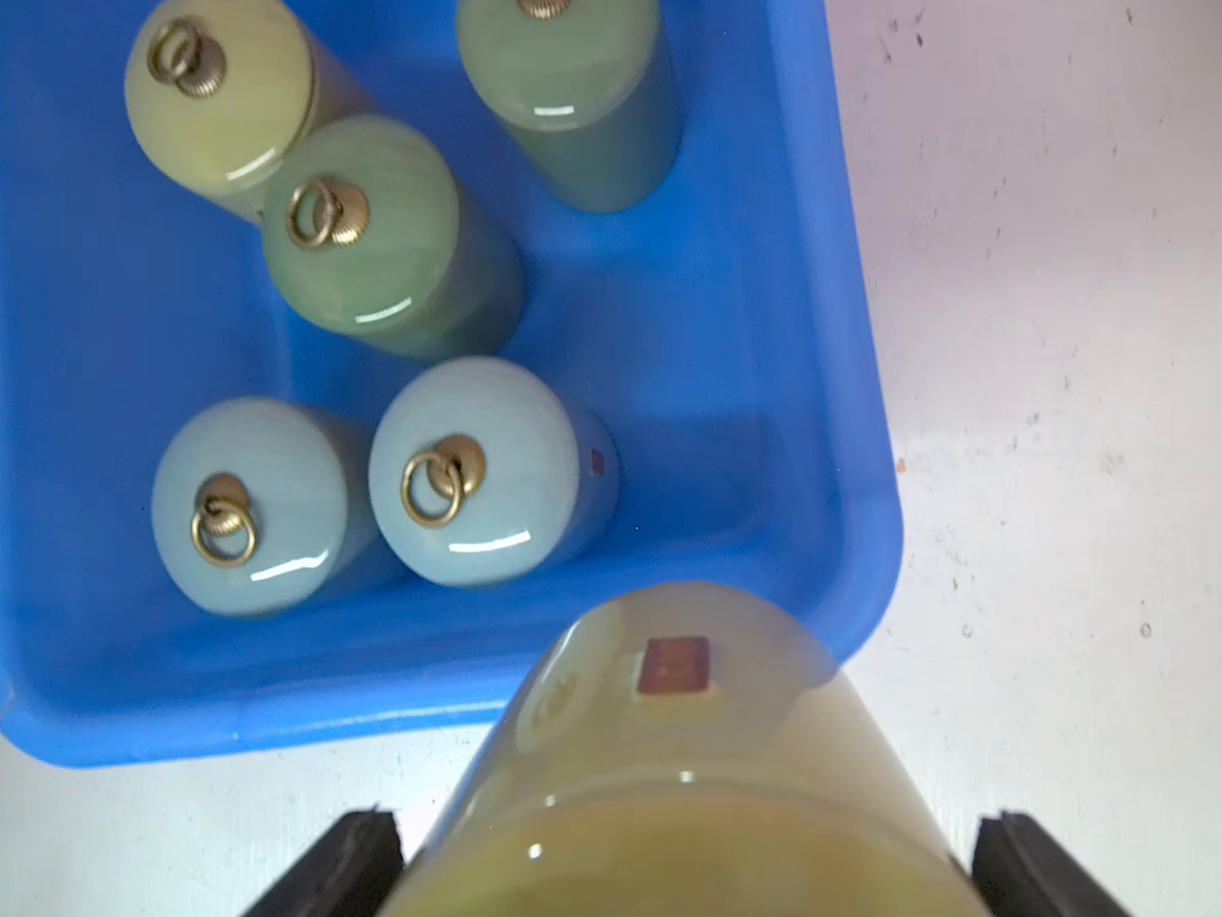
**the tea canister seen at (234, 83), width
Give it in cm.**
8.0 cm

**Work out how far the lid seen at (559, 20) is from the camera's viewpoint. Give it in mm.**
256 mm

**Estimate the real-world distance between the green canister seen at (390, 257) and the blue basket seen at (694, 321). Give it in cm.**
14.0 cm

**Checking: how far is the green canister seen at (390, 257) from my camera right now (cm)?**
26.1 cm

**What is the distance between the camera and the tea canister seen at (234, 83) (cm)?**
26.8 cm

